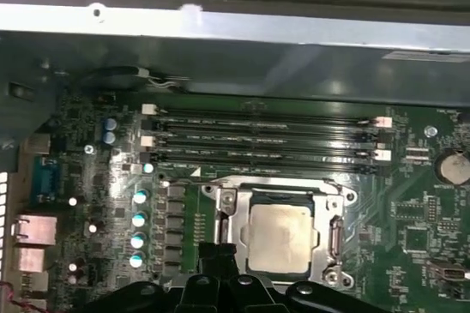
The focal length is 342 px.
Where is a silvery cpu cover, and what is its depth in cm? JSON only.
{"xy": [232, 217], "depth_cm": 21.9}
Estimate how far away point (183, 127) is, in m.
0.228
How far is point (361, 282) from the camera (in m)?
0.222
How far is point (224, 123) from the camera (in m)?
0.228
